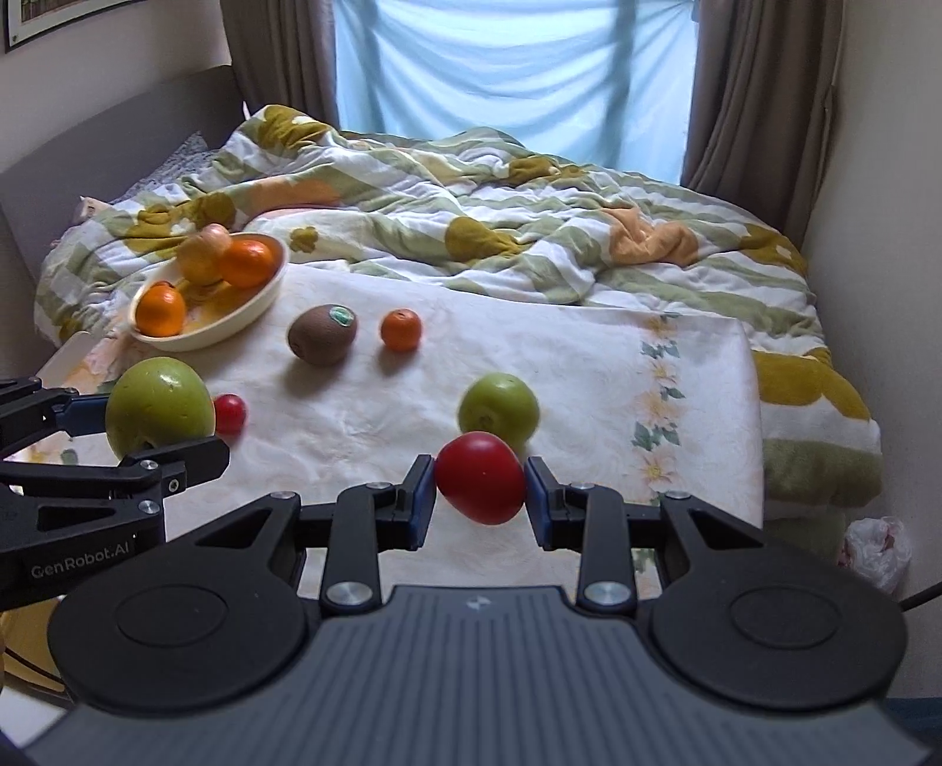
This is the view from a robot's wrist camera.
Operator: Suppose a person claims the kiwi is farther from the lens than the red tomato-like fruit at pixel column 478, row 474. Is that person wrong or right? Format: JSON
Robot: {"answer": "right"}
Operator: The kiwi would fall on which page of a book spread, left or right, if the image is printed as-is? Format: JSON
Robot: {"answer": "left"}
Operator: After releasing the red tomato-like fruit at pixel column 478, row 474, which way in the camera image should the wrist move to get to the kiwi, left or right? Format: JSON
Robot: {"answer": "left"}
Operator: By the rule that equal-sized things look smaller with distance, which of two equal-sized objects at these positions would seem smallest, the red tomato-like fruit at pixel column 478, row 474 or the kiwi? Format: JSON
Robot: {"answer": "the kiwi"}
